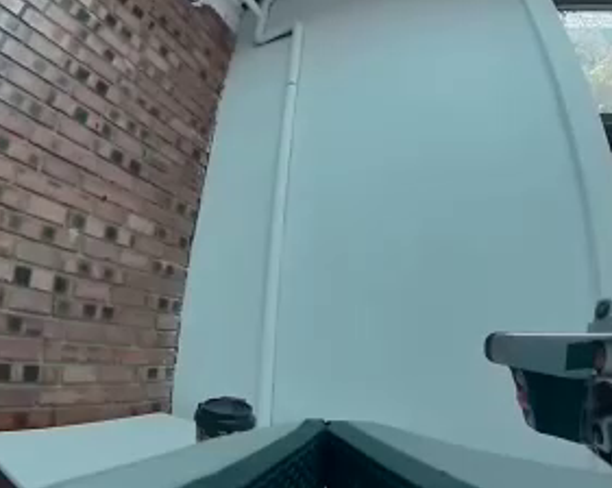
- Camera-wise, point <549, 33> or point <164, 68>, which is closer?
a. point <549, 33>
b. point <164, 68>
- a.
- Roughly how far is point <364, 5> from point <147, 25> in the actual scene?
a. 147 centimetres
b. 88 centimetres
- b.
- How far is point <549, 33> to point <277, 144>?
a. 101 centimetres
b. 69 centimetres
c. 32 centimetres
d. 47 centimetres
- a.
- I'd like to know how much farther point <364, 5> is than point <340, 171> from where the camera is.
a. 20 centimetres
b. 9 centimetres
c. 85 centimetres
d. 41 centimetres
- a.
